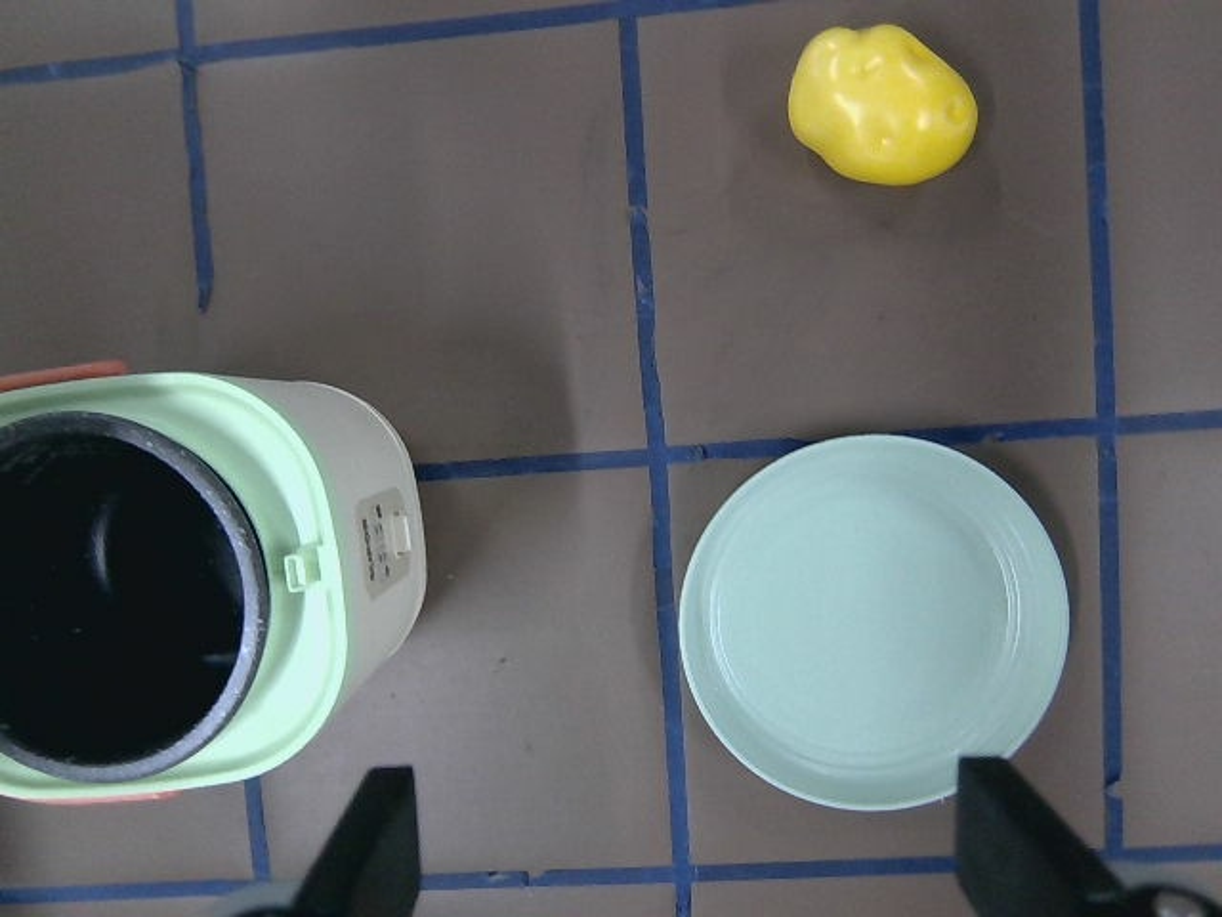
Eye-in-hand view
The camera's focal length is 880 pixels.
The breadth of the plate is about 203 mm.
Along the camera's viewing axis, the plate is 476 mm out.
